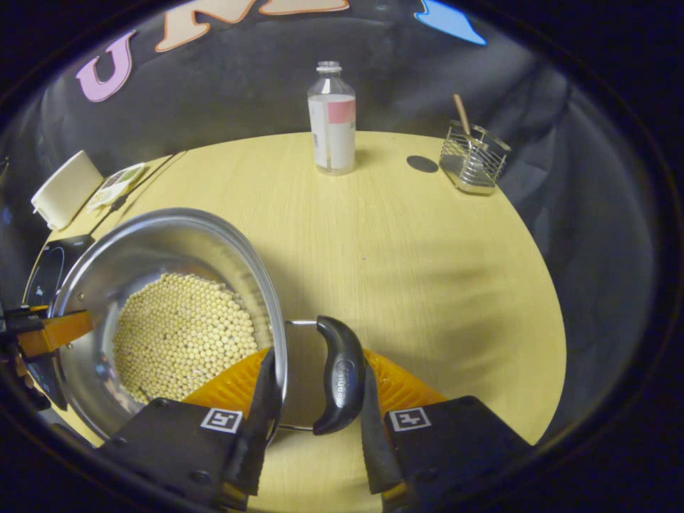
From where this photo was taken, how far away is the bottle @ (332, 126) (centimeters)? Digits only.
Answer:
24.5
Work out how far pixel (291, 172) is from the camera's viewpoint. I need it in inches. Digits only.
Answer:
12.2
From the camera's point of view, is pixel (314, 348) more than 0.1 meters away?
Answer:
Yes
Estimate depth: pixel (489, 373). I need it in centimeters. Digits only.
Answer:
15.9
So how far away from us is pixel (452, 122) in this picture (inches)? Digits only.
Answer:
11.3
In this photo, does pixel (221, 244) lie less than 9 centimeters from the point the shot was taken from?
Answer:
No
